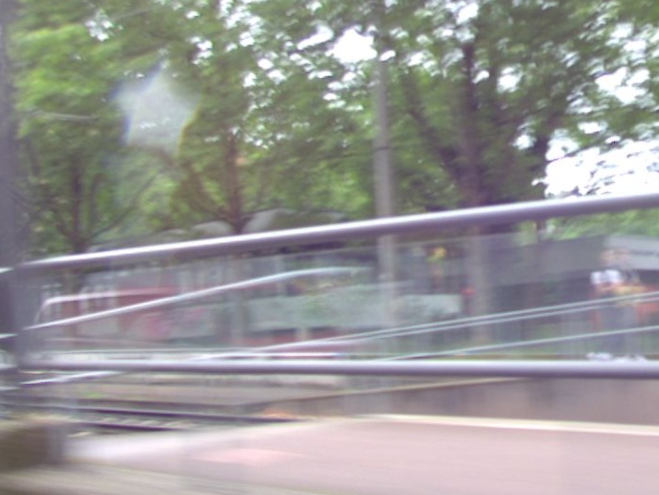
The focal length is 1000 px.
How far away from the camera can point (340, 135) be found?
37.0 meters

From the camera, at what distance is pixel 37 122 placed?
24943 millimetres

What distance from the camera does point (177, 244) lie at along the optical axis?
37.9m

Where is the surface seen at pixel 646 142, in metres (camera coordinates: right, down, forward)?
(12.11, -4.01, 37.21)

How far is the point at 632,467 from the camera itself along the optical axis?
4197 mm

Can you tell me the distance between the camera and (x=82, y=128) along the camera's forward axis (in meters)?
26.4

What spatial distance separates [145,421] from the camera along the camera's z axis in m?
19.3

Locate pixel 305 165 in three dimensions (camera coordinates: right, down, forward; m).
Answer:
(-0.77, -2.97, 38.69)

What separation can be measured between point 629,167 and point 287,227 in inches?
551

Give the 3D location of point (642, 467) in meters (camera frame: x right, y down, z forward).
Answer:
(1.36, 0.93, 4.15)

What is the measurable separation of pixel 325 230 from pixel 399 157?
31.4ft

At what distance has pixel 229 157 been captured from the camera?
31.0 metres

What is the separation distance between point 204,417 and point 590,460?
1.81 meters

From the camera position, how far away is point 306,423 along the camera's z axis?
16.8m

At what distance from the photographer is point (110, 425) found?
19.1m
